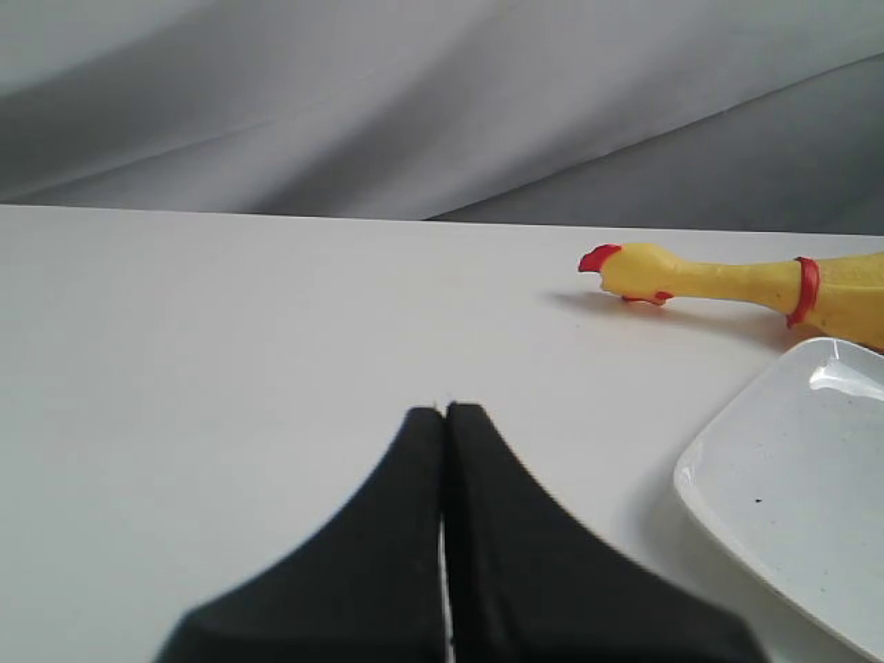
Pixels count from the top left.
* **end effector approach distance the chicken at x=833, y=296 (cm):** 34.6
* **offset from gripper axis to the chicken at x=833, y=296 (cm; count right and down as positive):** [27.2, 9.2]
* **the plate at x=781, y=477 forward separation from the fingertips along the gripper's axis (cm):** 22.3
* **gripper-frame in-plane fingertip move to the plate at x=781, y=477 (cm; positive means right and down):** [18.9, 15.4]
